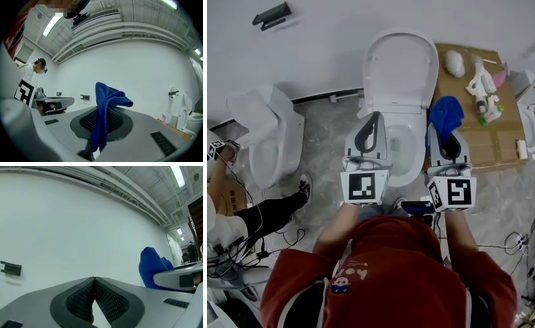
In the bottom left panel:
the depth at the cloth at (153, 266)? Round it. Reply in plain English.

About 15 centimetres from the camera.

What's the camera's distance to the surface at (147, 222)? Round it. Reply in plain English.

Maybe 224 centimetres.

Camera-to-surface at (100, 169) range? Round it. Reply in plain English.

Looks like 102 centimetres.

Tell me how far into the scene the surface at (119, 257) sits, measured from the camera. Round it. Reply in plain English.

Close to 117 centimetres.

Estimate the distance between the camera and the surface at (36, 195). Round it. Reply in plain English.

72 centimetres.

